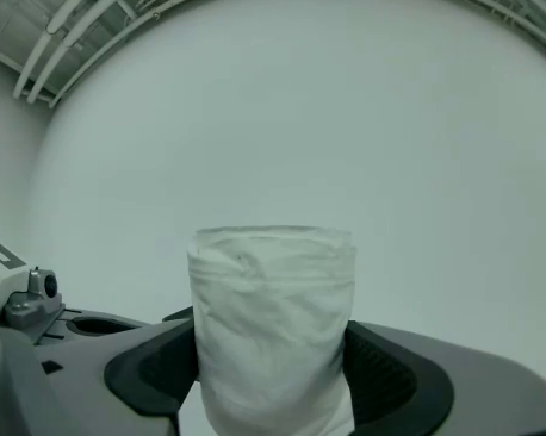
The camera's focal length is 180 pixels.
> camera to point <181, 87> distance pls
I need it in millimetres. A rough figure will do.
Point <181, 87> sits about 413 millimeters away.
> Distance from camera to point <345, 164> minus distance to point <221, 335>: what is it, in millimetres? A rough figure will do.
by 230 millimeters
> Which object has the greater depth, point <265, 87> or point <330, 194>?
My answer is point <265, 87>.
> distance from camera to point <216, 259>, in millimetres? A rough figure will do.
Looks like 63 millimeters.
